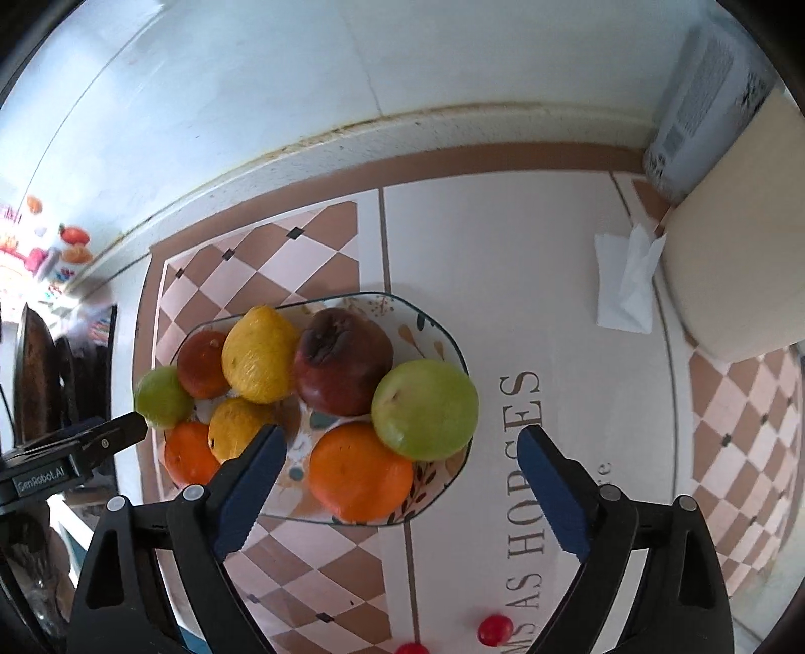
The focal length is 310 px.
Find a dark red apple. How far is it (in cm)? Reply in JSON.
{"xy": [342, 368], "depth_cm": 16.1}
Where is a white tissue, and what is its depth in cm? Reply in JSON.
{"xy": [629, 287], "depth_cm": 18.0}
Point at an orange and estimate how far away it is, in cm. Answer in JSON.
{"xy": [360, 473], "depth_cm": 15.8}
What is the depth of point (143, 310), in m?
0.300
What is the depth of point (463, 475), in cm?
20.1
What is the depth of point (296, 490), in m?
0.208
